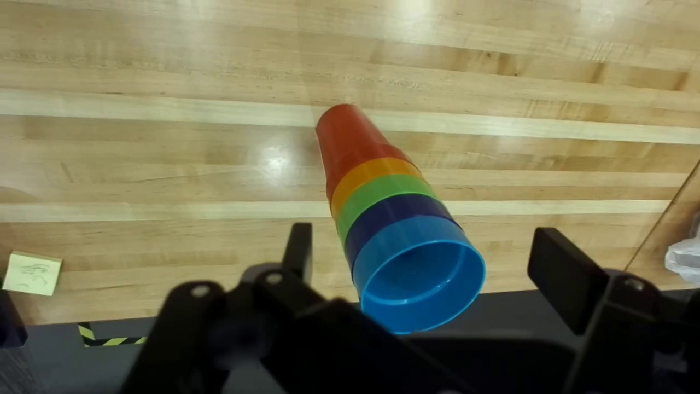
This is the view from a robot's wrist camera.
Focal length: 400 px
is the light blue cup @ (416, 273) nearer to camera compared to the point at (119, 128)
=> Yes
Need depth of the point at (59, 83) from the camera. Report lengths in cm. Roughly is fine.
=> Around 38 centimetres
Could you estimate how far the point at (606, 301) is from the camera? Report lengths in cm. Roughly is fine.
=> Around 10 centimetres
